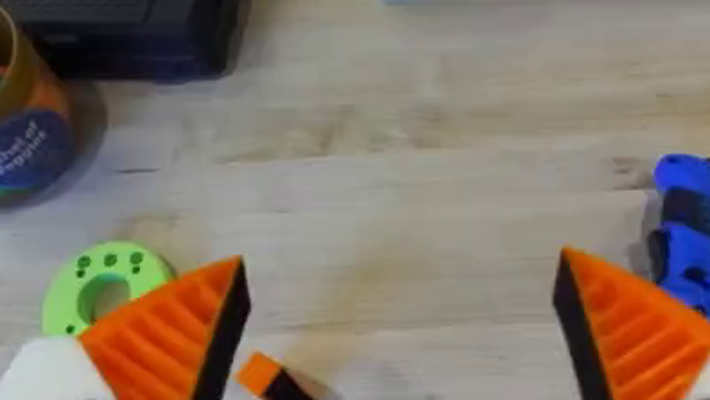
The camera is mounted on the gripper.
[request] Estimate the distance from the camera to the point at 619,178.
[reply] Maybe 17.6 in.
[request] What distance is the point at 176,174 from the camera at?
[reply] 20.2 in or so.
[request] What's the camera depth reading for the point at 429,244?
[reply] That's 17.7 in.
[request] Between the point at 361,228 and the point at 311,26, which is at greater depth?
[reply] The farther one is the point at 311,26.
